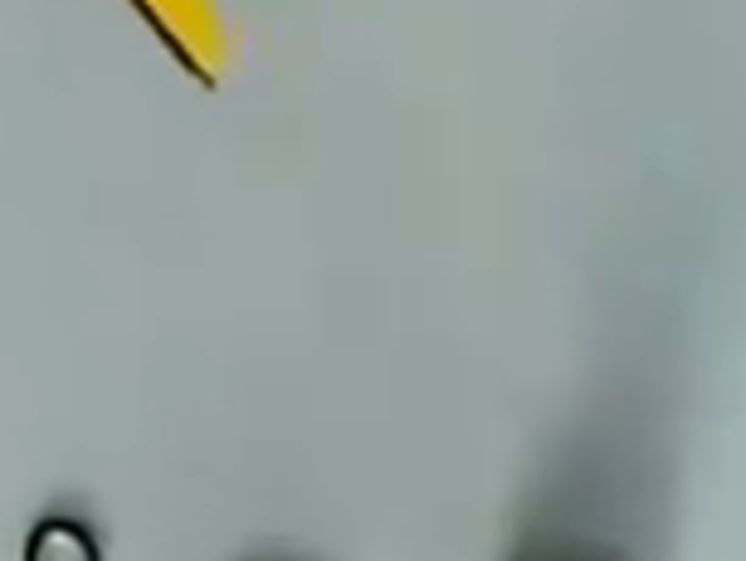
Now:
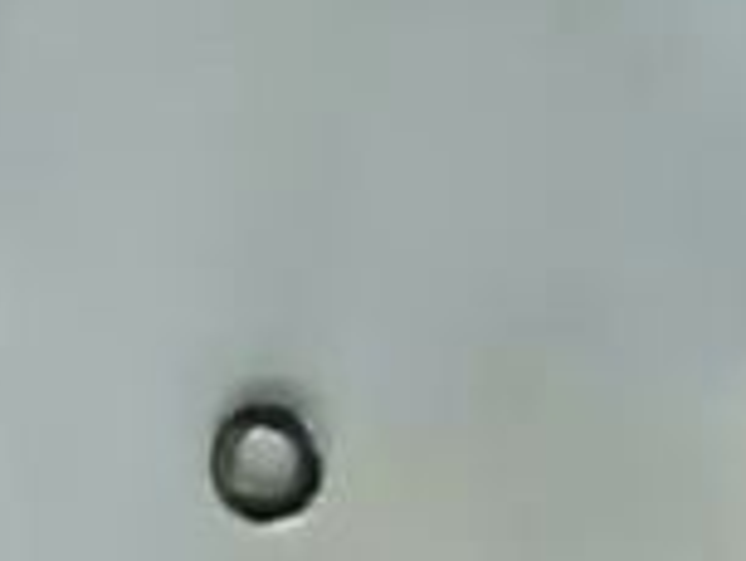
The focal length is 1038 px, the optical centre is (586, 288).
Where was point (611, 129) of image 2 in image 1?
[371, 369]
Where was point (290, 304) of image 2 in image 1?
[101, 446]
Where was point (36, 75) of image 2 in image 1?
out of view
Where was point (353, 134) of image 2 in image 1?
[171, 320]
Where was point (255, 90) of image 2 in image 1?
[104, 259]
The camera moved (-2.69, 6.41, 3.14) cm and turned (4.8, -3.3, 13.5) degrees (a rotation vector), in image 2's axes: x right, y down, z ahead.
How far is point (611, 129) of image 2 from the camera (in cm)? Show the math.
In image 1: (371, 369)
Lens distortion: small
With the camera's turn undone = (371, 369) rotated by (-4.8, 3.3, -13.5) degrees = (465, 497)
Disparity in y = 497 - 129 = 368 px
Pixels from centre = 497 - 288 = 209 px
Depth = (focal length * move down - pixels from centre * move ahead) / disparity = (1038 * 6.41 - 209 * 3.14) / 368 = (6653.58 - 656.26) / 368 = 5997.32 / 368 = 16.3 cm
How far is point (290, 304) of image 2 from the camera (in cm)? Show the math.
In image 1: (101, 446)
Lens distortion: too large to triangulate
Depth by eye ~ 15.5 cm
